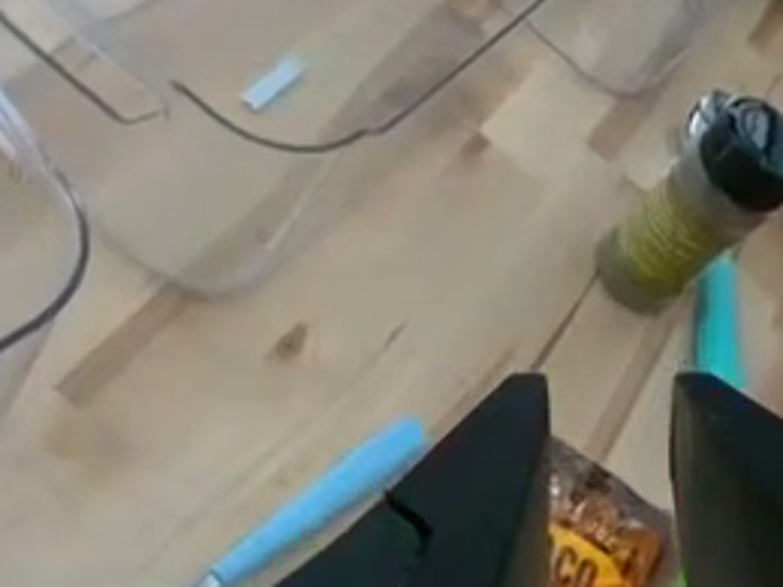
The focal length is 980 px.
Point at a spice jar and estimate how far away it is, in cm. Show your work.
Pixel: (742, 170)
Edge pixels: (667, 175), (735, 243)
Apparent size = √((735 − 667)² + (243 − 175)²) = 96 px
Actual size ≈ 4.0 cm
Depth = focal length × actual size ÷ apparent size = 980 × 4.0 ÷ 96 = 40.8 cm
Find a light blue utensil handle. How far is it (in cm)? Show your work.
Pixel: (308, 516)
Edge pixels: (215, 577), (423, 428)
Apparent size = √((423 − 215)² + (577 − 428)²) = 256 px
Actual size ≈ 8.7 cm
Depth = focal length × actual size ÷ apparent size = 980 × 8.7 ÷ 256 = 33.3 cm
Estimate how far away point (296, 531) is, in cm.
32.1
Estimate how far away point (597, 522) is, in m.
0.378
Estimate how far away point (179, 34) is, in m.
0.419
